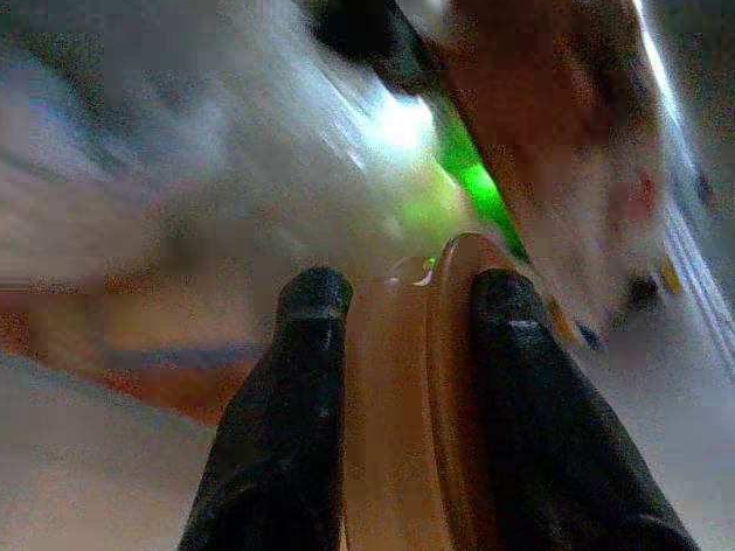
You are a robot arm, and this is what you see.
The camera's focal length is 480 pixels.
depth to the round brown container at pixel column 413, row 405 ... 74 millimeters.
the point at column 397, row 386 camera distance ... 78 millimeters.
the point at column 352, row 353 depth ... 86 millimeters.
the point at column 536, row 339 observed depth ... 72 millimeters.
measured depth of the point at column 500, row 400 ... 66 millimeters.
